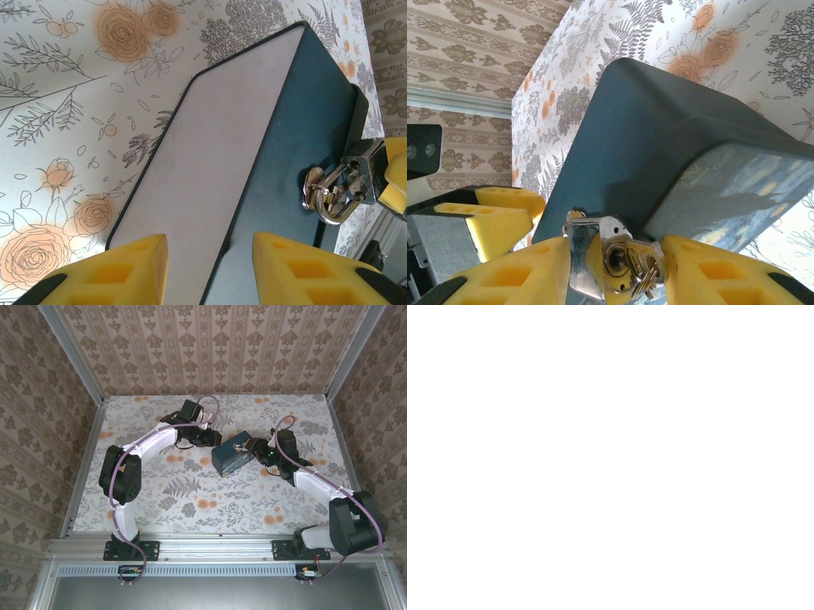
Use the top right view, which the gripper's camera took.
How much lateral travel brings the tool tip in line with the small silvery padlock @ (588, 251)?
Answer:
left 0.010 m
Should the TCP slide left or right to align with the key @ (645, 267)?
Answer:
right
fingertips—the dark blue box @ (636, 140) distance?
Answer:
0.043 m
